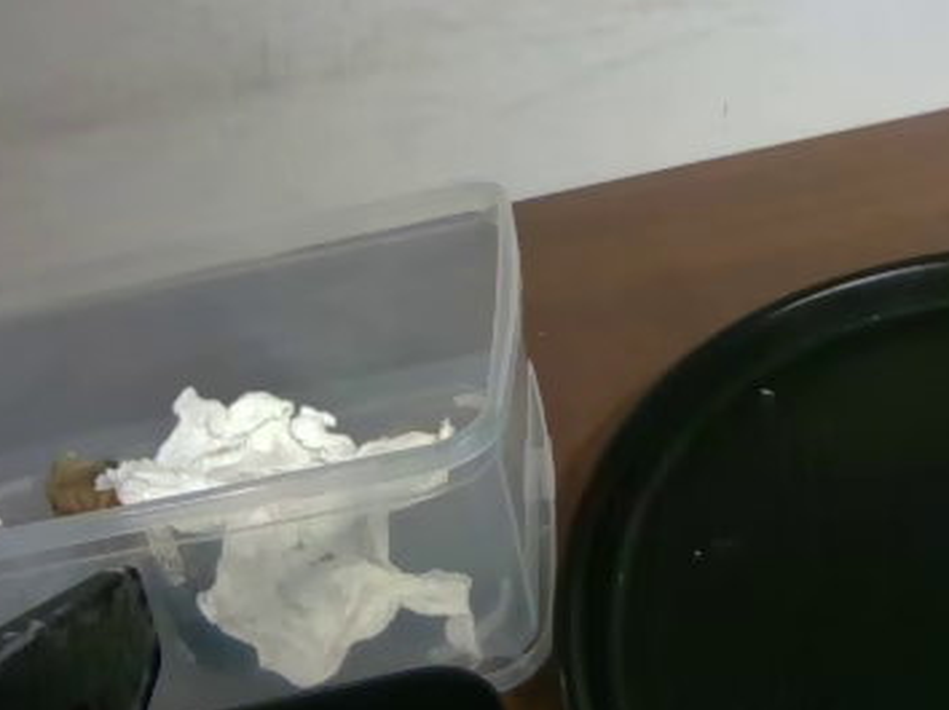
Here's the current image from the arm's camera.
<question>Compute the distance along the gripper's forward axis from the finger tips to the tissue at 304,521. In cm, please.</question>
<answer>Approx. 12.1 cm.</answer>
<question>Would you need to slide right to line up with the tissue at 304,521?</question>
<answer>nope</answer>
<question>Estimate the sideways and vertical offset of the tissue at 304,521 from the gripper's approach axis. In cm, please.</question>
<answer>Left: 7.9 cm, down: 9.0 cm.</answer>
